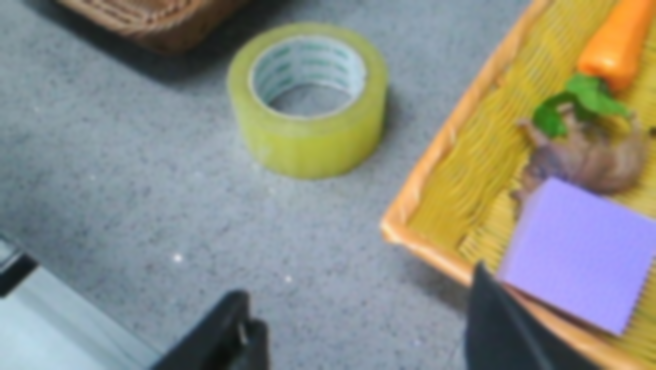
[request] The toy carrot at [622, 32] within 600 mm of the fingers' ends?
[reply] Yes.
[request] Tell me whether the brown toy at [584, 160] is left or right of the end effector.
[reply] right
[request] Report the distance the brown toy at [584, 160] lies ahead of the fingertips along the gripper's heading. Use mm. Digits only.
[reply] 246
